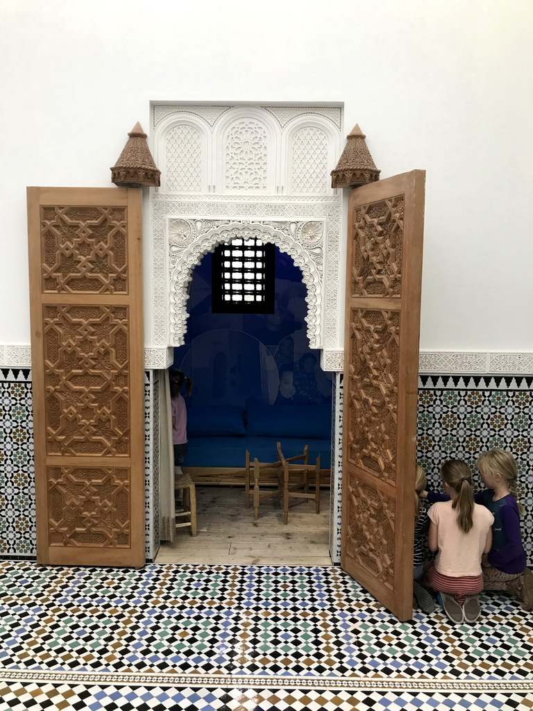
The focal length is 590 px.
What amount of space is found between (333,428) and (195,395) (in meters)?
2.46

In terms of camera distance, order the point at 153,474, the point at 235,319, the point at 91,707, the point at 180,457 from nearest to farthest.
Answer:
1. the point at 91,707
2. the point at 153,474
3. the point at 180,457
4. the point at 235,319

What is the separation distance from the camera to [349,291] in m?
3.13

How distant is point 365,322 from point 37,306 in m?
1.73

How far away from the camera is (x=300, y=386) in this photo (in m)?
5.57

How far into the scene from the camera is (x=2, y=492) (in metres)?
3.32

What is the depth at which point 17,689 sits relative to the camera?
2.29 m

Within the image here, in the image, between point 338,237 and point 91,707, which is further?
point 338,237

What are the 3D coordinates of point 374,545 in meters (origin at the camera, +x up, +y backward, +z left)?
(-0.96, -2.99, -0.55)

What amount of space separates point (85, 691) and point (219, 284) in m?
3.90

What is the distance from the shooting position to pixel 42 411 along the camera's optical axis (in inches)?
125

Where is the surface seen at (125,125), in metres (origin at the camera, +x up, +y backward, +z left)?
(1.21, -3.09, 0.74)

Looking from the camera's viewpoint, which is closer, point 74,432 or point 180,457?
point 74,432

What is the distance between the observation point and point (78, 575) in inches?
125

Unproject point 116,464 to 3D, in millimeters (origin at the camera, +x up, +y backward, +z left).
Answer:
(-594, -3203, 816)

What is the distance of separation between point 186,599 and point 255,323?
3067 millimetres

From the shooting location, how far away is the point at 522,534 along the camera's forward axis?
329 cm

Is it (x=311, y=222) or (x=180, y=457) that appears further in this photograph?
(x=180, y=457)

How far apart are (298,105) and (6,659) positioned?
116 inches

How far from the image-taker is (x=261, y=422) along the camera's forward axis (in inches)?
197

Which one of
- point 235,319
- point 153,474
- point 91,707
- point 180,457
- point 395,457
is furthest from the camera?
point 235,319

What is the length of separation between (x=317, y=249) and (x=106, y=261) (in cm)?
112

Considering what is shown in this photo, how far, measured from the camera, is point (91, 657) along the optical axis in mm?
2486
